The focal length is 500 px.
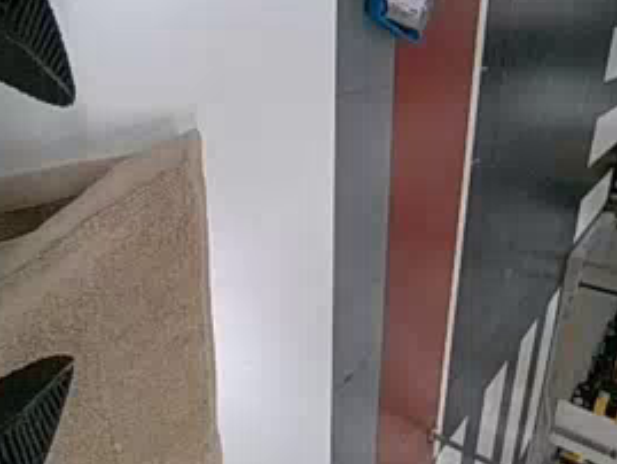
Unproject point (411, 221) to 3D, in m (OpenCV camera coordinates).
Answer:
(0.499, -0.051, 2.481)

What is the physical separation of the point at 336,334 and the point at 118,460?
6.150ft

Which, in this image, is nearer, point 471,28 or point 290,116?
point 290,116

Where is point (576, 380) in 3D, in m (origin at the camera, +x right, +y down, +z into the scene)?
(4.712, 2.614, 9.100)

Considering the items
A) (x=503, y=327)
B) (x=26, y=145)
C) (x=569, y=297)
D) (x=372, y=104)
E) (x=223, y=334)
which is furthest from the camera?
(x=569, y=297)

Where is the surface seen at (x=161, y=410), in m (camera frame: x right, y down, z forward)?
(-0.089, 0.108, 0.294)

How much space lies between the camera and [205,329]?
307 mm

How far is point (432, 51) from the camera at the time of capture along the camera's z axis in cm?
226.9

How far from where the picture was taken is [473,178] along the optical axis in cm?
305.5

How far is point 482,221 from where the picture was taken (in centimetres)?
336.7

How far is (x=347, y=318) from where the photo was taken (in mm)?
2157

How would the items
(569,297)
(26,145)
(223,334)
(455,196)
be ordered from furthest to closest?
(569,297), (455,196), (223,334), (26,145)

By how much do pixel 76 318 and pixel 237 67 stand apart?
16.6 cm

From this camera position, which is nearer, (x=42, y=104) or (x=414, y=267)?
(x=42, y=104)

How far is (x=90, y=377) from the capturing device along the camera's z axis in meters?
0.250

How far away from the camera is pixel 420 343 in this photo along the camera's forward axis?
115.21 inches

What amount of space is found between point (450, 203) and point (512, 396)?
349.5cm

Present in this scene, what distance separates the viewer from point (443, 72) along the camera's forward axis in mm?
2417

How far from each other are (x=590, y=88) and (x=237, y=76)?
19.423 feet

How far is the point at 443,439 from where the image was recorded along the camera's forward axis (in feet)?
11.272

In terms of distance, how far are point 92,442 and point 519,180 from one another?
400.4 centimetres

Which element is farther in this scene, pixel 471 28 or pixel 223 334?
pixel 471 28

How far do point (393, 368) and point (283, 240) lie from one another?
2489mm
